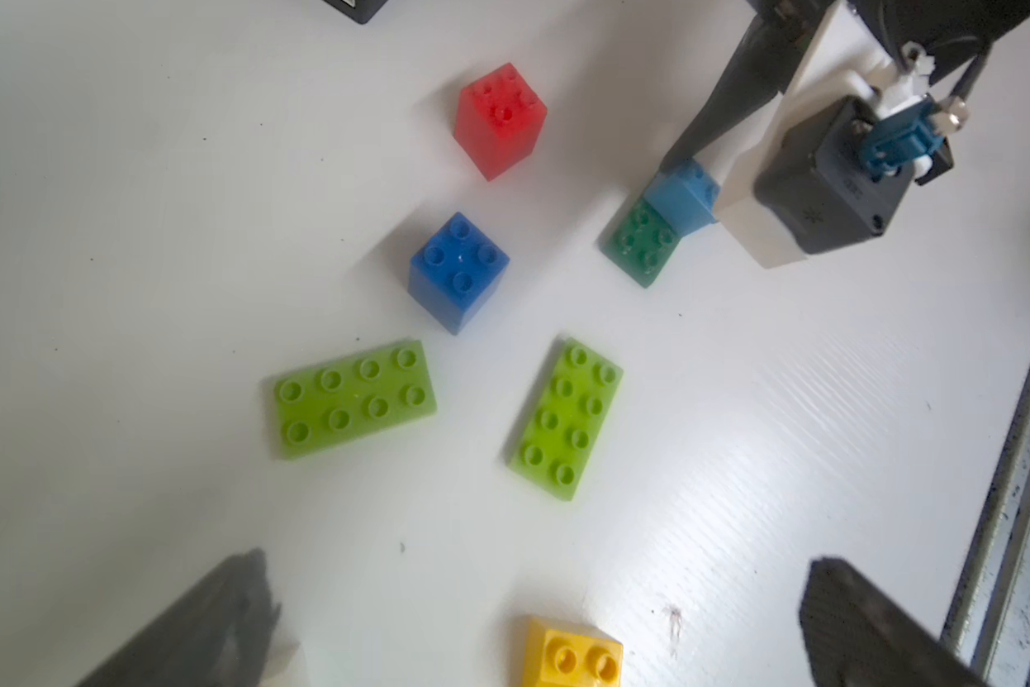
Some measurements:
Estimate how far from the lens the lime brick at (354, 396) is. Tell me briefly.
The range from the camera to the lime brick at (354, 396) is 23.4cm.
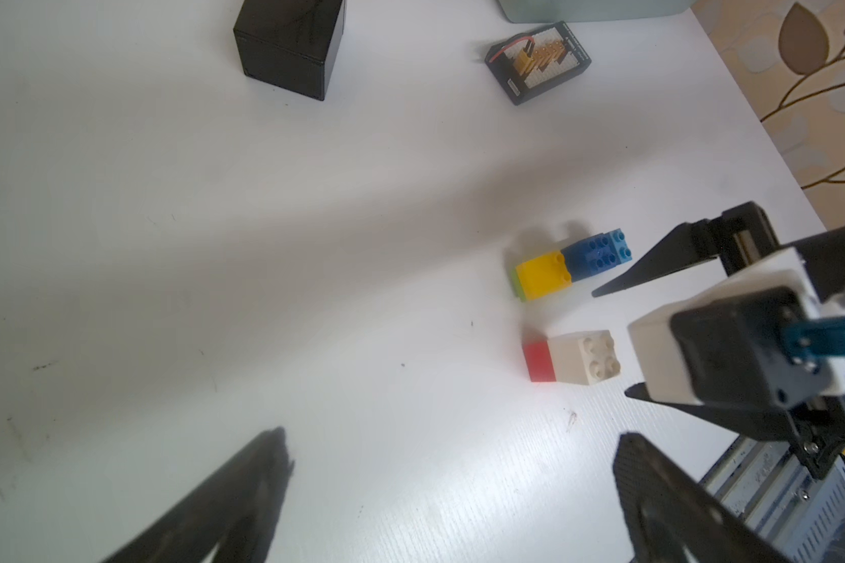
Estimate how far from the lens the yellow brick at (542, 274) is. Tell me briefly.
The range from the camera to the yellow brick at (542, 274) is 30.5cm.
